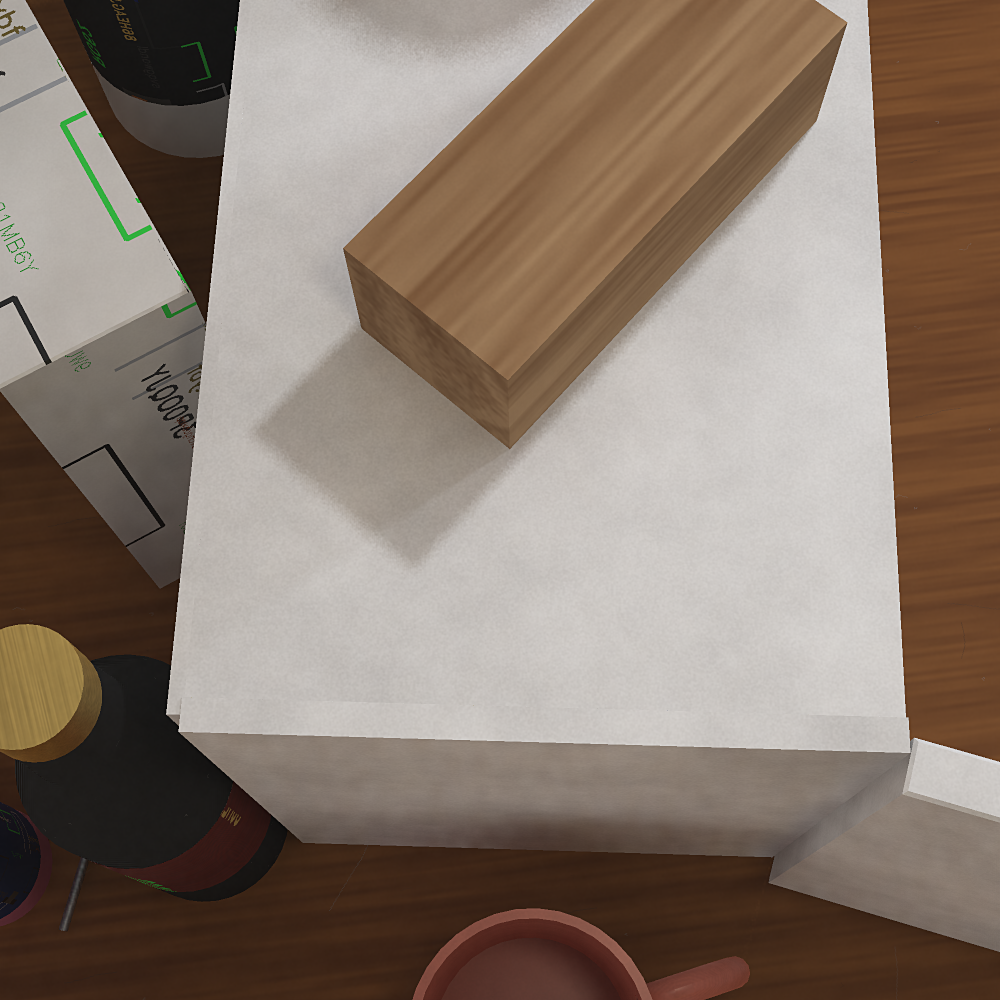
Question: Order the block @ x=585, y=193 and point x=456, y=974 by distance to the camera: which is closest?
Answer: the block @ x=585, y=193

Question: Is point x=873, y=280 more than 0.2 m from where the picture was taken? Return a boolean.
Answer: true

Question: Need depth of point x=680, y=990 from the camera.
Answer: 0.480 m

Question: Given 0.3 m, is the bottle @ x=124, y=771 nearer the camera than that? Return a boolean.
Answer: false

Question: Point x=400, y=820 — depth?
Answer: 0.512 m

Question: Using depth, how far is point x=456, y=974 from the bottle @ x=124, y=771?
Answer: 0.195 m

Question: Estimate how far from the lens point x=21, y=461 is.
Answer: 0.632 m

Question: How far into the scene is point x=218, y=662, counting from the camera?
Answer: 0.379 m

